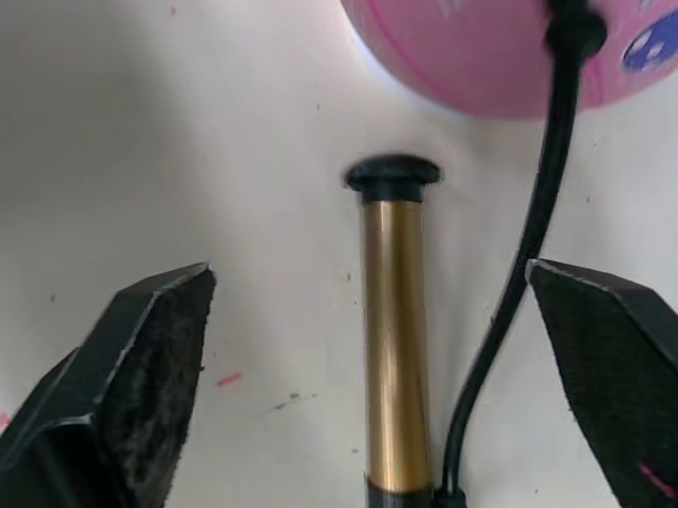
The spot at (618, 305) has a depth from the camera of 2.9 in.
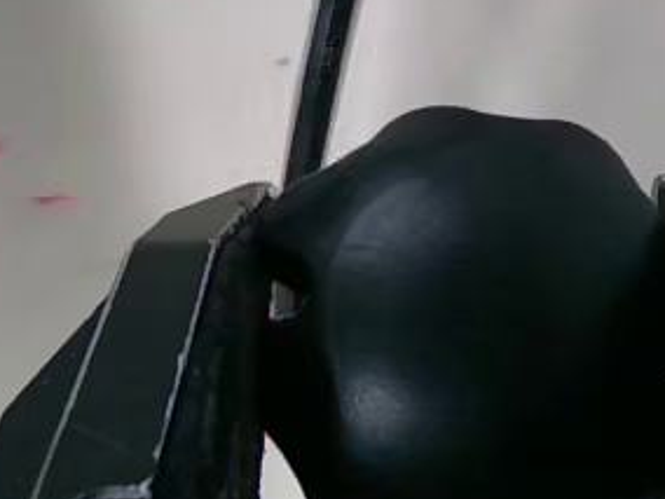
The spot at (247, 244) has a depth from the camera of 3.4 in.
